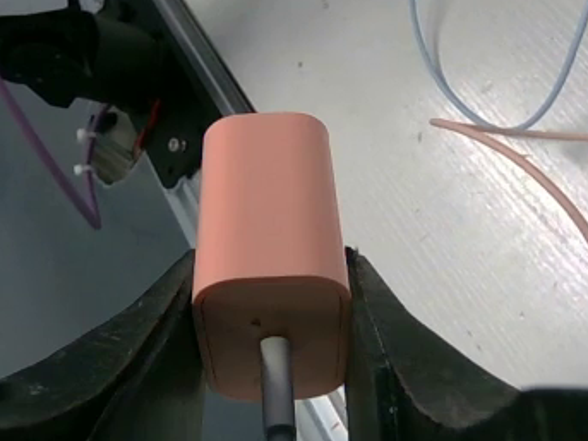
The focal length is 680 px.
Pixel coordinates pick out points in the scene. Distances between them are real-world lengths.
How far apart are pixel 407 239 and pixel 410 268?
0.015 meters

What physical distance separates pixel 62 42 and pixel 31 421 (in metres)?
0.419

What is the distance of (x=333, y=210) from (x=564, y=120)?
0.216 metres

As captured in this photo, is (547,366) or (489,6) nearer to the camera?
(547,366)

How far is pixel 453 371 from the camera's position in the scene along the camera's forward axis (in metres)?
0.082

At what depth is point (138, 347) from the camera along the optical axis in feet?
0.303

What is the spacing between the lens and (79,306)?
580 mm

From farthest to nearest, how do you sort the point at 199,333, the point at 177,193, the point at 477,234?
the point at 177,193
the point at 477,234
the point at 199,333

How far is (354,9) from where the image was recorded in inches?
15.52

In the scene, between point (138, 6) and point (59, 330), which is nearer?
point (138, 6)

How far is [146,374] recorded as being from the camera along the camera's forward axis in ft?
0.281

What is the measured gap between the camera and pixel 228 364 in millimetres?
95

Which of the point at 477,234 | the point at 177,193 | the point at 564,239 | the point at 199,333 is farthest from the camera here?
the point at 177,193

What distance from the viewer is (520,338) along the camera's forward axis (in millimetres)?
313

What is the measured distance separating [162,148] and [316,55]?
0.491 feet

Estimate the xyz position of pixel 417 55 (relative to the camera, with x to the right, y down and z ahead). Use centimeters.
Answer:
(6.7, -9.0, 36.1)

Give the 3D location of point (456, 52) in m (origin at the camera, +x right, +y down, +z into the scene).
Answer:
(0.085, -0.087, 0.344)

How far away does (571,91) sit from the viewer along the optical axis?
302 millimetres

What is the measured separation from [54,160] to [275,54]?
288 mm

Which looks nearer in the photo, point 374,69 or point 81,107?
point 374,69

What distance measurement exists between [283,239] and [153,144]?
40.8cm

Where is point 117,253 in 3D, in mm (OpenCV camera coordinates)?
(-142, 26, 544)

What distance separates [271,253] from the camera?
115 millimetres
